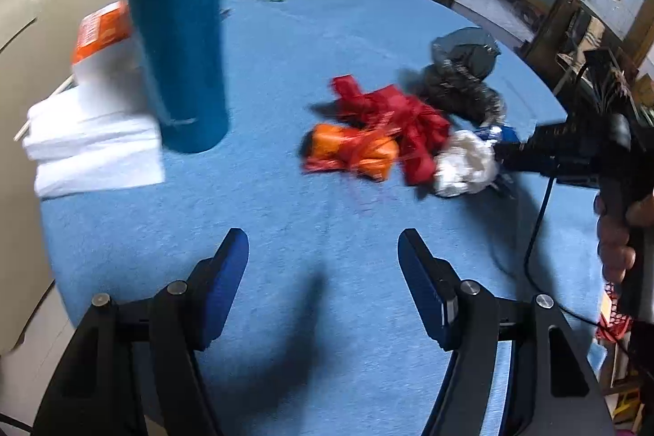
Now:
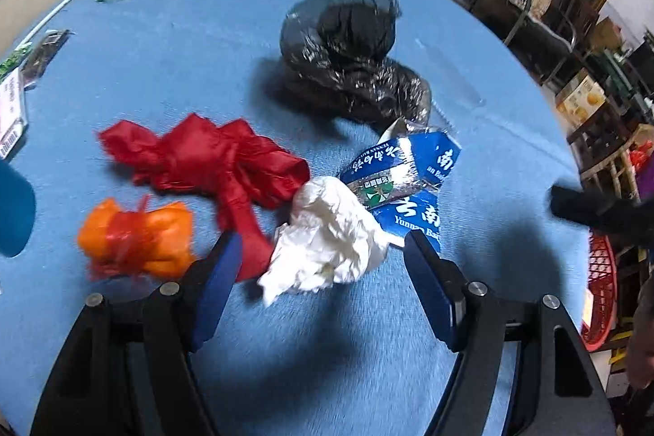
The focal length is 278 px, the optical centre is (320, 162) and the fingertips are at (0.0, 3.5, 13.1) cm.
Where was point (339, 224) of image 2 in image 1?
[478, 149]
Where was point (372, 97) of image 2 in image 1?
[481, 100]
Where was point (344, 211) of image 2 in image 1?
[480, 143]
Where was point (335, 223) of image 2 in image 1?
[475, 149]
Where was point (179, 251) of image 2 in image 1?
[390, 154]
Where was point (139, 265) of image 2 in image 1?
[357, 161]
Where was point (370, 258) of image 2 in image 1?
[489, 169]
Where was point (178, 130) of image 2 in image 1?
[384, 90]
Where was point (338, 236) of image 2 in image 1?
[476, 156]
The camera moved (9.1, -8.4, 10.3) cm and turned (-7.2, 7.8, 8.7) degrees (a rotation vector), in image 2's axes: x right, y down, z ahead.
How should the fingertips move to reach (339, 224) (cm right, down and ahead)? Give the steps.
In image 1: (478, 149)
Lens distortion: large, but it has little effect on this depth
Without the rotation = (478, 149) rotated by (7.2, -7.8, -8.7) degrees = (428, 96)
Shift in y = 96 - 224 = -128 px
Pixels from centre = 96 - 162 = -66 px
Depth = (focal length * move down - pixels from centre * move ahead) / shift = (278 * (-8.4) - (-66) * 10.3) / (-128) = (-2335.2 - (-679.8)) / (-128) = -1655.4 / (-128) = 12.9 cm
Right of the camera = (x - centre x) * depth / focal length = (339 - 320) * 12.9 / 278 = 0.9 cm
Down from the camera = (y - centre y) * depth / focal length = (224 - 162) * 12.9 / 278 = 2.9 cm
Offset = (right, down, depth) - fingertips = (0.9, 2.9, 12.9) - (0.0, 3.5, 13.1) = (0.9, -0.6, -0.2) cm
If I closed now, would that point be between the fingertips? yes
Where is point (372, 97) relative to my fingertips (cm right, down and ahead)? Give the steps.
In image 1: (481, 100)
Lens distortion: too large to triangulate
Depth ~ 17.3 cm
Right of the camera ~ 3.4 cm
Down from the camera ~ -4.2 cm
Offset = (right, down, depth) - fingertips = (3.4, -4.2, 17.3) - (0.0, 3.5, 13.1) = (3.4, -7.7, 4.2) cm
If I closed now, would that point be between the fingertips? no
